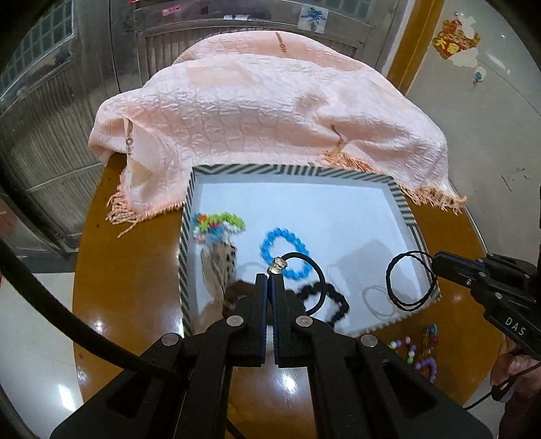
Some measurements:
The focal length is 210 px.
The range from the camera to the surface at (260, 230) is 26.4cm.
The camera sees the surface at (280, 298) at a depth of 9.6cm.
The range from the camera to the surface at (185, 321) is 16.6cm.
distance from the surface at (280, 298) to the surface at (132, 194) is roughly 24.8cm
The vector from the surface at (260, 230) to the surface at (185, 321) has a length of 14.4cm.
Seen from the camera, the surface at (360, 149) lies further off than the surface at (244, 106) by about 11.5cm.
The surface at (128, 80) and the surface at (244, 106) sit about 44.6cm from each other.
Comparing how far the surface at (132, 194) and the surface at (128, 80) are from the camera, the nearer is the surface at (132, 194).
